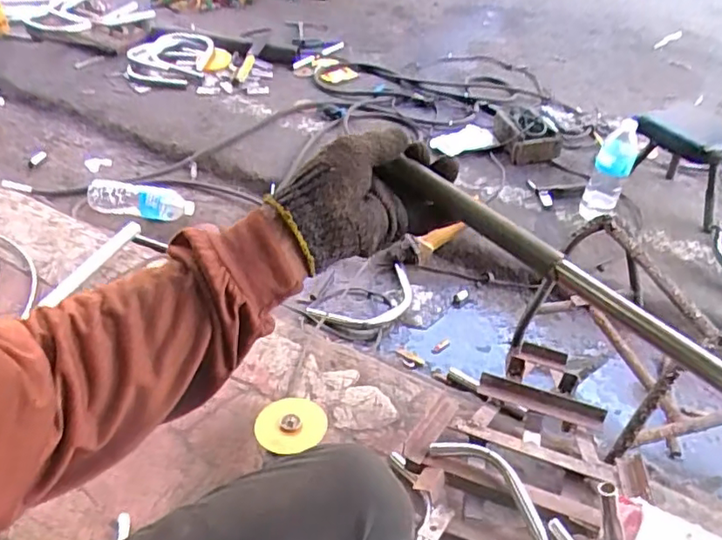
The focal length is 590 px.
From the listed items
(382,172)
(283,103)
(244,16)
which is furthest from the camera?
(244,16)

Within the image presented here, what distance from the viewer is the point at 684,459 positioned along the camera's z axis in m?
1.061

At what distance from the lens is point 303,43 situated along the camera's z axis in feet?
6.766

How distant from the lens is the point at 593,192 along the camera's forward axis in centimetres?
145.1

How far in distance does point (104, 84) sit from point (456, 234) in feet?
4.086

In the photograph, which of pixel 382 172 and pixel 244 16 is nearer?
pixel 382 172

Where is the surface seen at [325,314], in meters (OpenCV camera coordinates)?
(-0.074, 0.094, 1.224)

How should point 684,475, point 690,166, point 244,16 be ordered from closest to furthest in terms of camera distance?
point 684,475 < point 690,166 < point 244,16

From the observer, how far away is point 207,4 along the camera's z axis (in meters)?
2.181

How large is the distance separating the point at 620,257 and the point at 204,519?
3.811ft

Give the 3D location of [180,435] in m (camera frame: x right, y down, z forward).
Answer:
(-0.264, 0.244, 0.859)

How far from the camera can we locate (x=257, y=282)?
398mm

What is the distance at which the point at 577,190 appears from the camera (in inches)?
58.48

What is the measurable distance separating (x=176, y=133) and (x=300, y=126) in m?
0.364

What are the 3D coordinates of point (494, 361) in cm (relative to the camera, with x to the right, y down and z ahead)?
(27.3, 18.7, 119.5)

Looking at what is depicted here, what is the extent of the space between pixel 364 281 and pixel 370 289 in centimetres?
2.8

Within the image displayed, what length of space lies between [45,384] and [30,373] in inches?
0.46

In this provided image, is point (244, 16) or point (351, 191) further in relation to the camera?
point (244, 16)

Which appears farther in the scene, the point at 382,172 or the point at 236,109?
the point at 236,109

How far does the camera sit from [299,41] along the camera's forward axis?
2.075 metres

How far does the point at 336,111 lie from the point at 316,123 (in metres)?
0.067

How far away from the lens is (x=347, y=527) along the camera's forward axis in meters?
0.473

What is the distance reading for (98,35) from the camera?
6.235 ft
